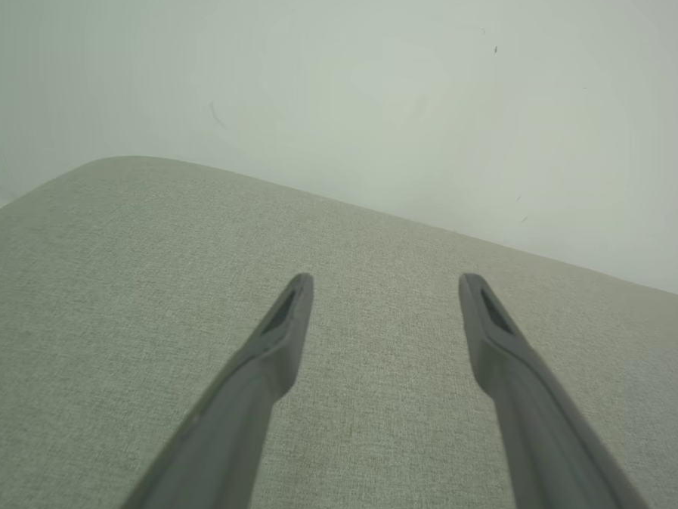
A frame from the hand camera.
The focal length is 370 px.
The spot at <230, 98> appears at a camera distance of 594 mm.
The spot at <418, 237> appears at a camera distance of 445 mm.
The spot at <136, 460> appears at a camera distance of 195 mm.
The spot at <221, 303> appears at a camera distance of 283 mm.
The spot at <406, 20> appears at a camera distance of 509 mm.
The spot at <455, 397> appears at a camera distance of 254 mm.
